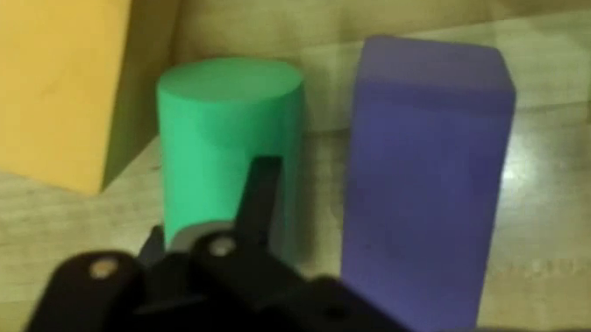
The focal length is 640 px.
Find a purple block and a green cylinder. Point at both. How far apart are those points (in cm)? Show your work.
Purple block: pixel (434, 88), depth ≈ 14.2 cm
Green cylinder: pixel (227, 99), depth ≈ 15.4 cm
Difference across the image ≈ 4.8 cm
Depth difference = 15.4 - 14.2 = 1.2 cm
Straight-line distance = sqrt(difference across the image^2 + depth difference^2) = sqrt(4.8^2 + 1.2^2) = 4.9 cm
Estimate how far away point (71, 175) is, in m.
0.164
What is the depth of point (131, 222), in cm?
21.4
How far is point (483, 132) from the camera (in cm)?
14.1
